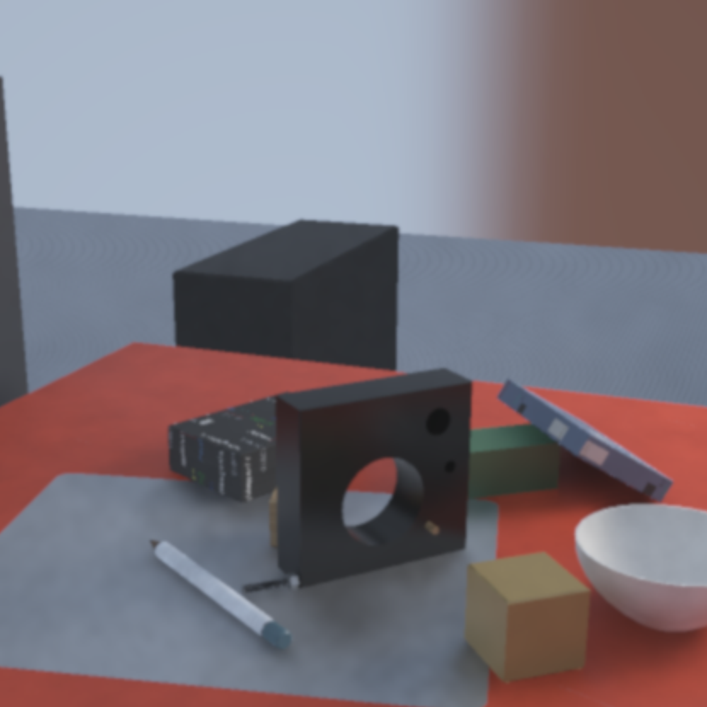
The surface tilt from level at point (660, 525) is 70 degrees.
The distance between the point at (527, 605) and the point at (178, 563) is 8 inches.
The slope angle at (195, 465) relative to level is 90 degrees.
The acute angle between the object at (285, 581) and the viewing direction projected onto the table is 68 degrees.
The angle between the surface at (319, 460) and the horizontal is 90 degrees.
